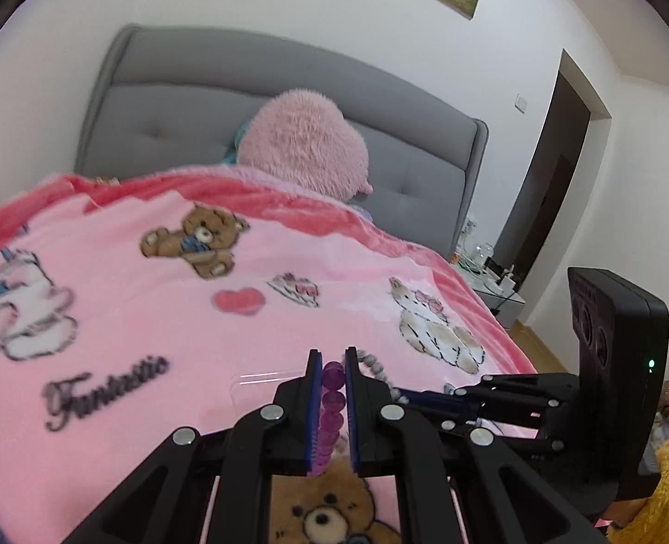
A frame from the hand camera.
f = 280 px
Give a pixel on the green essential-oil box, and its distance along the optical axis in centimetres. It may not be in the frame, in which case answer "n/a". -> n/a
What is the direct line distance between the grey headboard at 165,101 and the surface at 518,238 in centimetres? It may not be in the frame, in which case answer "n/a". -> 428.3cm
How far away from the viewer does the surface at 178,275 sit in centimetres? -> 39.7cm
